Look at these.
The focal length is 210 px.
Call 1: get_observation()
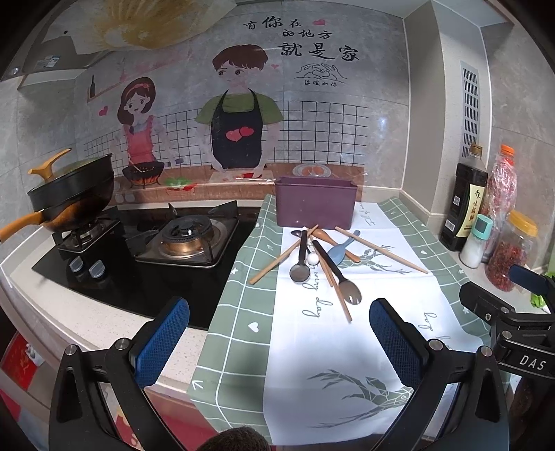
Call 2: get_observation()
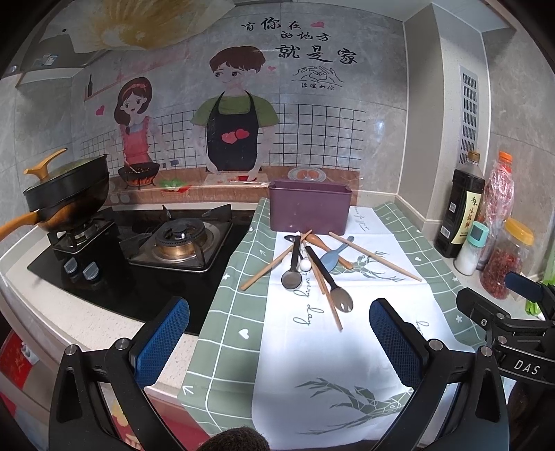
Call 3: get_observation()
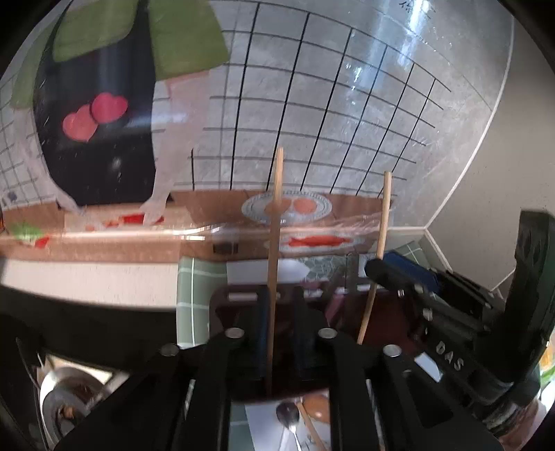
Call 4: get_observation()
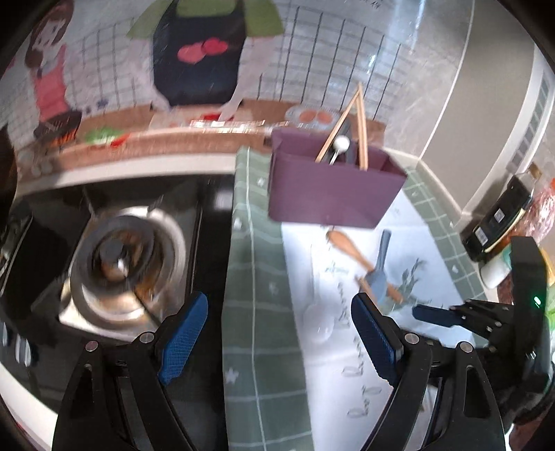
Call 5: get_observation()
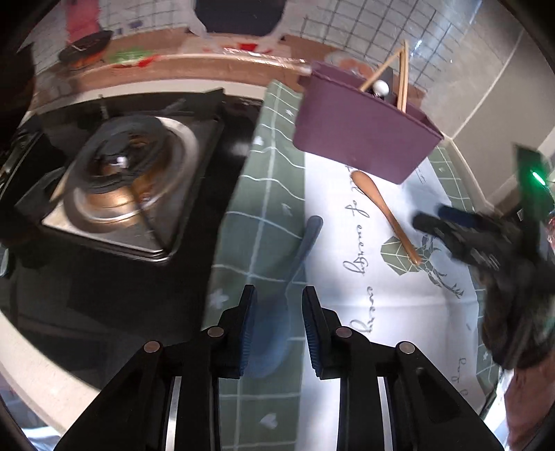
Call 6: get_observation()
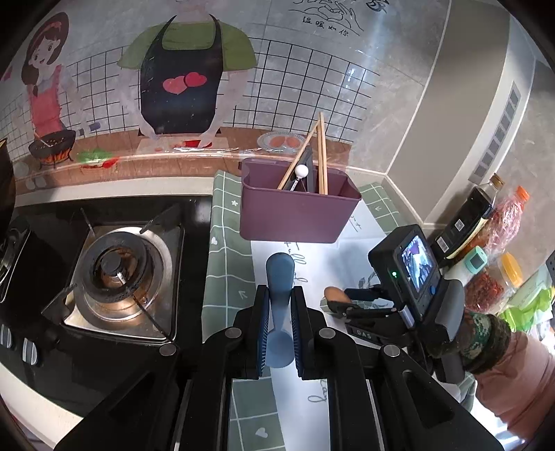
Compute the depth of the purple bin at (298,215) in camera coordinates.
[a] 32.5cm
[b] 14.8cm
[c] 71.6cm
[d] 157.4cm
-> a
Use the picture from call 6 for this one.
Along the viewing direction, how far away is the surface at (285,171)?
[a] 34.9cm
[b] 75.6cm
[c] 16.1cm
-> a
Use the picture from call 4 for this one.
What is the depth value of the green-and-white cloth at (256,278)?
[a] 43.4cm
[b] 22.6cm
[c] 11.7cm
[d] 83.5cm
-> b
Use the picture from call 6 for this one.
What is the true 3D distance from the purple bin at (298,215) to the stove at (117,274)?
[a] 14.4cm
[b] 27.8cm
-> b
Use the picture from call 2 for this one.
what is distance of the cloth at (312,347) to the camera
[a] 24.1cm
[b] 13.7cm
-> a
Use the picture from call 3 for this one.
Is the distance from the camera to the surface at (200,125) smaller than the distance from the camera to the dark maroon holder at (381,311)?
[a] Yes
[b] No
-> a
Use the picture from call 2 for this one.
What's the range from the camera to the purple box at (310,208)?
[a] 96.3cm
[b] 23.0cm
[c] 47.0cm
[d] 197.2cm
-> c
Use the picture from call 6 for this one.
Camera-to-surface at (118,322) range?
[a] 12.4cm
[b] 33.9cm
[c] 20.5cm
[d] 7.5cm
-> c
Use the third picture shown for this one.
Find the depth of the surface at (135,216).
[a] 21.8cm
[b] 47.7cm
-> a
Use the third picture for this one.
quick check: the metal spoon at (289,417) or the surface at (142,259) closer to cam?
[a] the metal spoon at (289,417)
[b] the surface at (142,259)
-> a
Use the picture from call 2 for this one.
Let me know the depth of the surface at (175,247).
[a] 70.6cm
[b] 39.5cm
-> b
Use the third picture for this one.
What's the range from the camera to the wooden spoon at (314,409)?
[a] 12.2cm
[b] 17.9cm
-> b
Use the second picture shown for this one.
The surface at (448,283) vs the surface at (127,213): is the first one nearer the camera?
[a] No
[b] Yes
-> b
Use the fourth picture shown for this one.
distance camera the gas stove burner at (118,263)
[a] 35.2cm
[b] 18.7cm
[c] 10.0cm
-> b
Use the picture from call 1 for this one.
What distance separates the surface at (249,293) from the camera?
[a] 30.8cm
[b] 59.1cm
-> a
